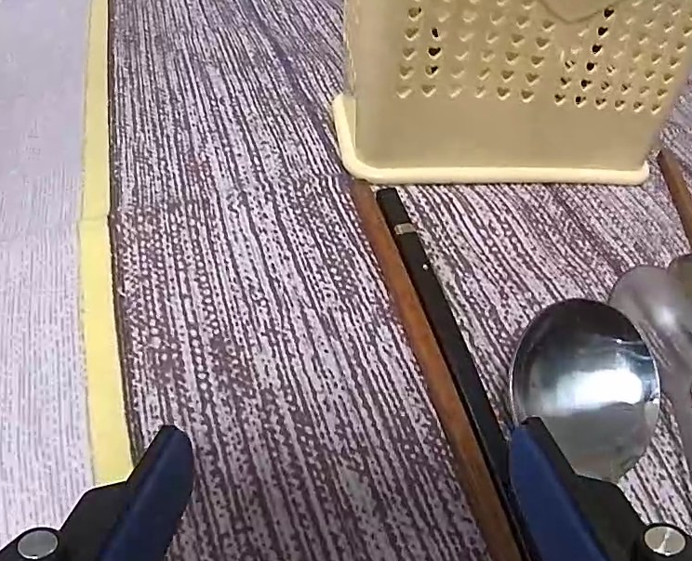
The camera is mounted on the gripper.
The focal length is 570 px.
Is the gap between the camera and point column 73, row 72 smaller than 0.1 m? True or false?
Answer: false
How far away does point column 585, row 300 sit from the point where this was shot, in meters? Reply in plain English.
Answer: The z-distance from the camera to point column 585, row 300 is 0.145 m.
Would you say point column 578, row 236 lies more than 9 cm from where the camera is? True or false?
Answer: true
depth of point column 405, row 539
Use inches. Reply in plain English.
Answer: From where the picture was taken, point column 405, row 539 is about 4.8 in away.
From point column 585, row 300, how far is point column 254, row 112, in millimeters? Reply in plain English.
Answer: Straight-line distance, point column 585, row 300 to point column 254, row 112: 154 mm.
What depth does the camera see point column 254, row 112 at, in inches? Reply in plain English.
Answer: Point column 254, row 112 has a depth from the camera of 9.1 in.
